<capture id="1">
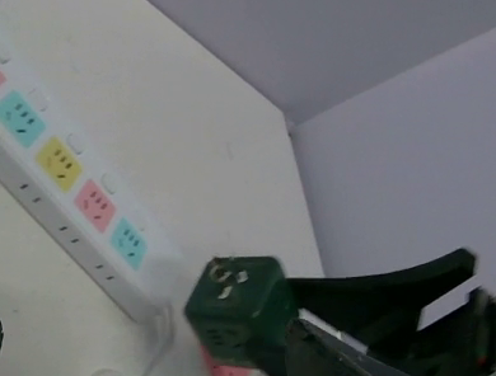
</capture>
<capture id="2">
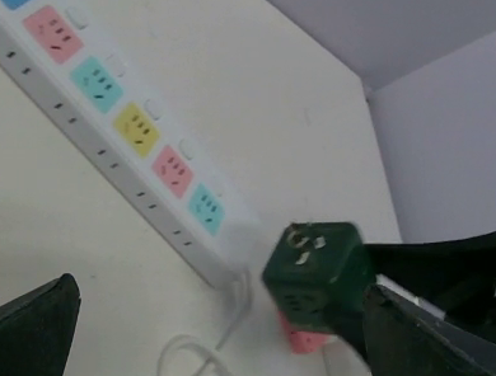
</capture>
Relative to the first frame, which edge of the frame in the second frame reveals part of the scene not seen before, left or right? left
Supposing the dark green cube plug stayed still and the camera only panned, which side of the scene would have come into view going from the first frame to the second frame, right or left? left
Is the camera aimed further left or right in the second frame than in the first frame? left
